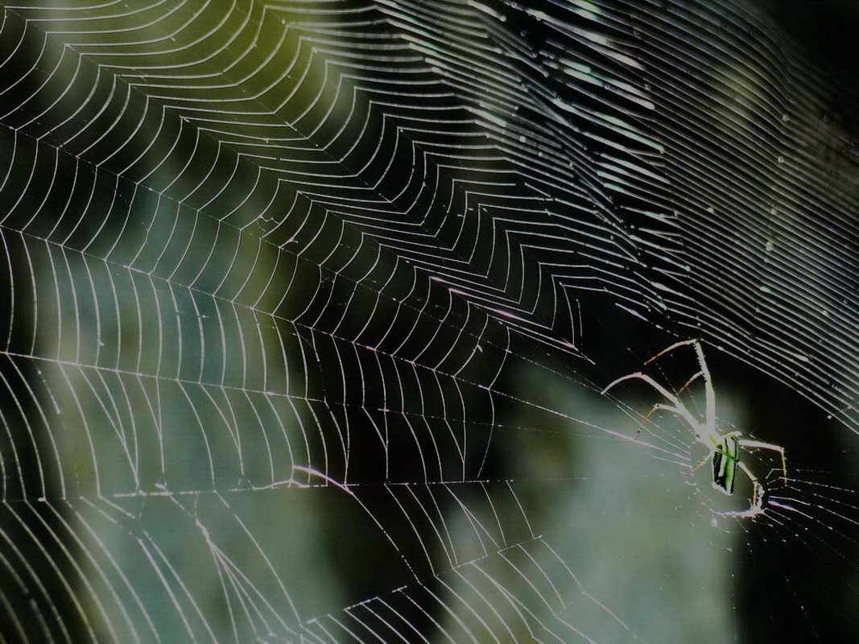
d(the spot at (535,82), the spider at pixel (708,430)): 52 mm
the spider at pixel (708,430) range from camera: 132 mm
depth at the spot at (39,196): 91 mm
the spot at (459,0) depth estimate: 91 mm
